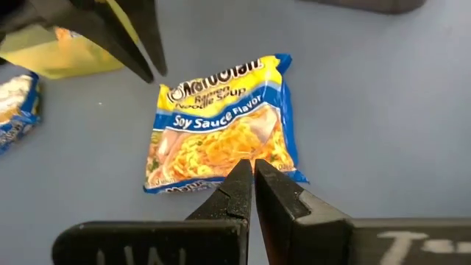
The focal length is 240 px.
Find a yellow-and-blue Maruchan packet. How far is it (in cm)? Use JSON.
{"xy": [224, 126], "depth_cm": 18.8}
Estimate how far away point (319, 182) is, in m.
0.18
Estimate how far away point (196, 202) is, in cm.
20.8
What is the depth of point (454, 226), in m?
0.04
